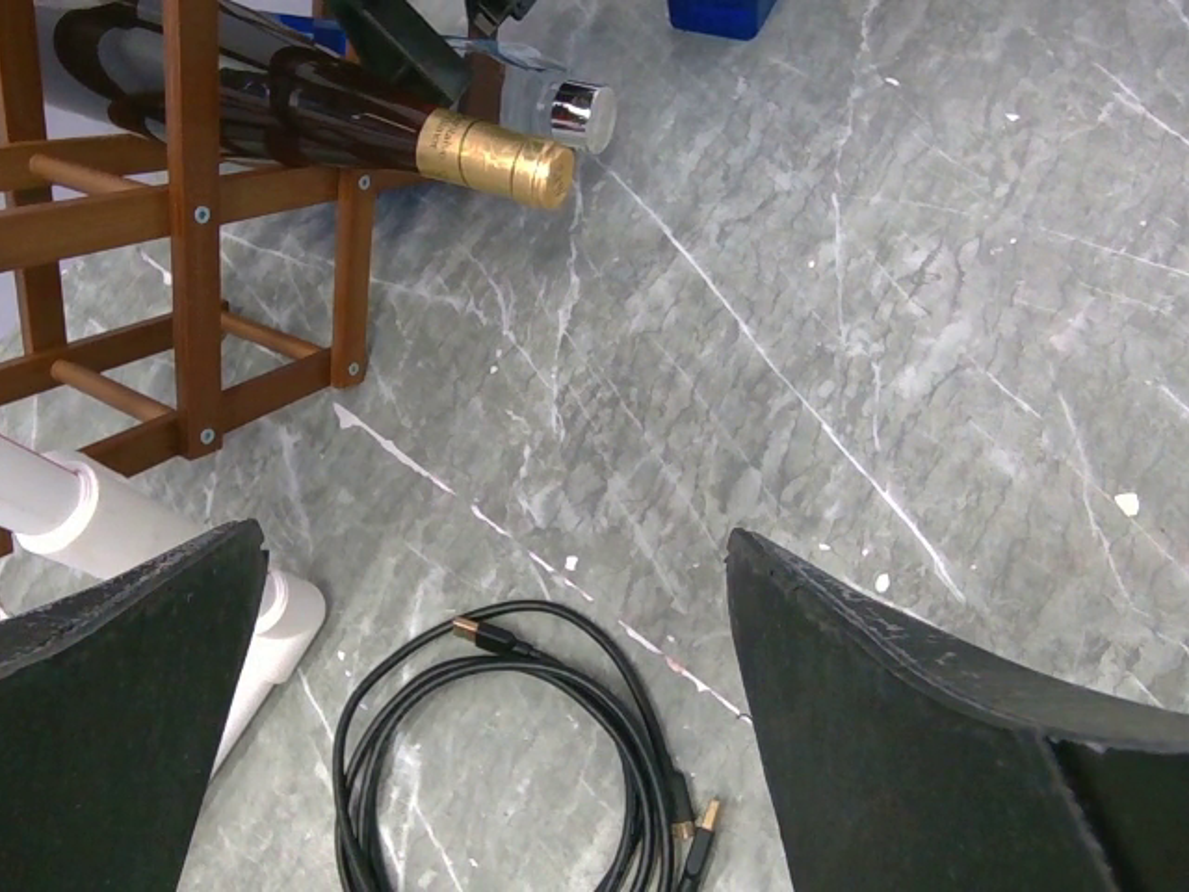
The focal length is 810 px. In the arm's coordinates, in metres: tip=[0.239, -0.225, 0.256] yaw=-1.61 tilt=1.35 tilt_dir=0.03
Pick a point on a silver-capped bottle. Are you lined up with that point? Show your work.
Silver-capped bottle: pixel (558, 112)
Where the gripper would land, going straight down: (654, 718)
Error right in the picture: about -0.021 m
Error up in the picture: about 0.282 m
Picture right, in the arm's axes = (cos(yaw), sin(yaw)) = (cos(-1.61), sin(-1.61)) = (-0.039, -0.999)
Picture up, in the arm's axes = (-sin(yaw), cos(yaw)) = (0.999, -0.039)
Move = error right * picture right + error up * picture up = -0.021 * (-0.039, -0.999) + 0.282 * (0.999, -0.039) = (0.283, 0.010) m
New position = tip + move = (0.239, -0.225) + (0.283, 0.010) = (0.522, -0.215) m
Distance to move = sqrt(0.283^2 + 0.010^2) = 0.283 m
Lined up (within 0.02 m)? 0.283 >= 0.02, so no
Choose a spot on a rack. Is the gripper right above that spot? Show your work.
Rack: pixel (195, 223)
Where the gripper would land, going straight down: (654, 718)
Error right in the picture: about -0.162 m
Error up in the picture: about 0.182 m
Picture right, in the arm's axes = (cos(yaw), sin(yaw)) = (cos(-1.61), sin(-1.61)) = (-0.039, -0.999)
Picture up, in the arm's axes = (-sin(yaw), cos(yaw)) = (0.999, -0.039)
Move = error right * picture right + error up * picture up = -0.162 * (-0.039, -0.999) + 0.182 * (0.999, -0.039) = (0.188, 0.155) m
New position = tip + move = (0.239, -0.225) + (0.188, 0.155) = (0.427, -0.070) m
Distance to move = sqrt(0.188^2 + 0.155^2) = 0.244 m
Lined up (within 0.02 m)? 0.244 >= 0.02, so no
